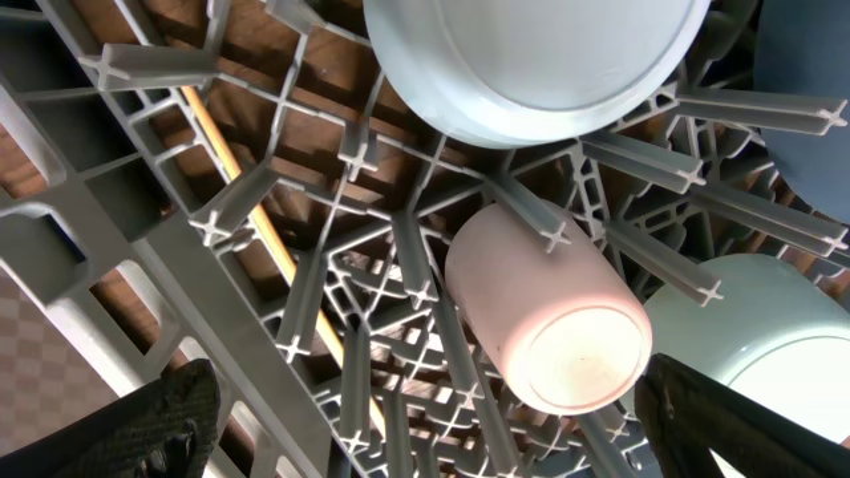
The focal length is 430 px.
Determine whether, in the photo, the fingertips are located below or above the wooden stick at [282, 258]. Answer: below
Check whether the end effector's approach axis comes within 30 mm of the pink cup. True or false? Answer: false
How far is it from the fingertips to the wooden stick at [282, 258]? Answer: about 152 mm
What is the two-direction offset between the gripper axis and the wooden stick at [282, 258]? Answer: left 74 mm; down 33 mm
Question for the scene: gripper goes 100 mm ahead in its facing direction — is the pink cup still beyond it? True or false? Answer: false
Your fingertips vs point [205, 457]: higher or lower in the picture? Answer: higher
